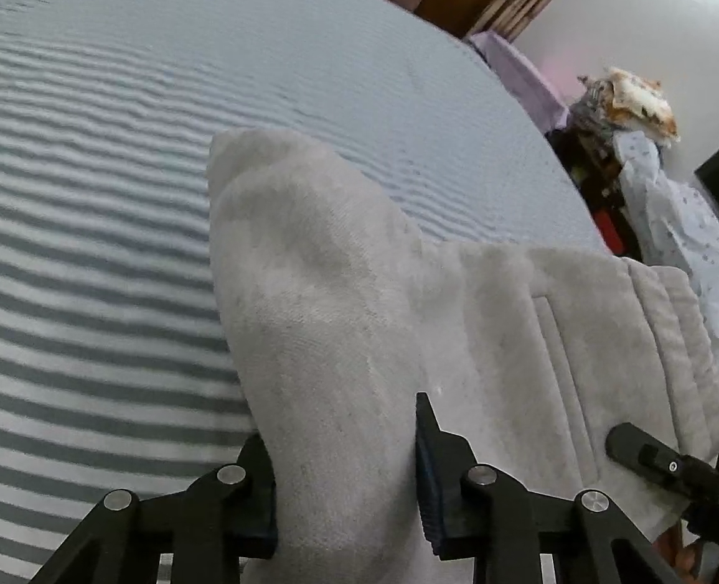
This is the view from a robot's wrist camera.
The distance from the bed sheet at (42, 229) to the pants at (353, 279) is 0.199 metres.
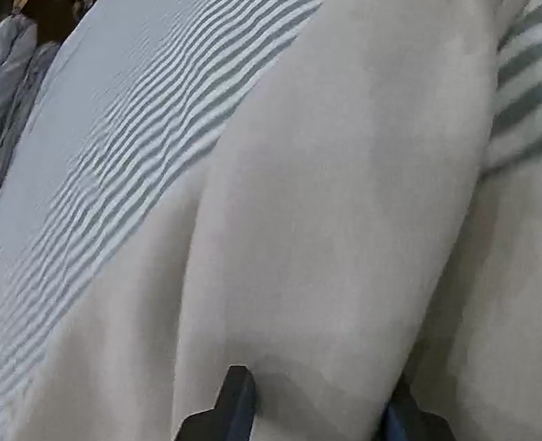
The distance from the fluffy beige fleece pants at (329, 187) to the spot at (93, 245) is 0.229 metres.
